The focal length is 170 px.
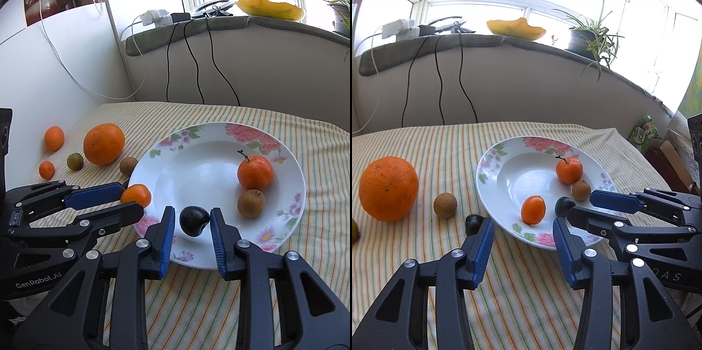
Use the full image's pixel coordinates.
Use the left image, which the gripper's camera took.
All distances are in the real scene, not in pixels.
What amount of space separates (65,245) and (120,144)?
182 millimetres

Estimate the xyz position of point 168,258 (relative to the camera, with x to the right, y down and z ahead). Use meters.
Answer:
(-0.004, 0.045, 0.081)

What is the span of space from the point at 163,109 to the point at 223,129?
17.7 cm

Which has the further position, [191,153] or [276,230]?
[191,153]

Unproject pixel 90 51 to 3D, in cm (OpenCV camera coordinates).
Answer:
(-29.2, -39.9, 37.8)

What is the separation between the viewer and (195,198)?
6.81 inches

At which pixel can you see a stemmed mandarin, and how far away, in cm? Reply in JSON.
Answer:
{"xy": [255, 172], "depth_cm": 13.9}

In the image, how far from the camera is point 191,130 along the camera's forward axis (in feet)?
0.69

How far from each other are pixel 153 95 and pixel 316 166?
1.743 feet

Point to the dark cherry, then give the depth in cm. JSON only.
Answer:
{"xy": [193, 221], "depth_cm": 11.3}

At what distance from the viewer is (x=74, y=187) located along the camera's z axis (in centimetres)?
13.5

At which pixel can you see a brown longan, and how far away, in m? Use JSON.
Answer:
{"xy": [251, 203], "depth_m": 0.130}

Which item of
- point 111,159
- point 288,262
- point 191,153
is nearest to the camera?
point 288,262

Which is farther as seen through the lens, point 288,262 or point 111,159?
point 111,159

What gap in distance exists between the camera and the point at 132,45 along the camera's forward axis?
0.42 metres

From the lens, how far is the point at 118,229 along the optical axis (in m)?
0.11

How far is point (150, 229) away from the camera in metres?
0.09

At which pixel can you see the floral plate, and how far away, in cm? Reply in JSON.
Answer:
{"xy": [296, 172], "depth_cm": 12.8}

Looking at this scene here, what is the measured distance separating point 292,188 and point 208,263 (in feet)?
0.33

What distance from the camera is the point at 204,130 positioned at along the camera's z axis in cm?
20.8

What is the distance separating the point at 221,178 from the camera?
180mm
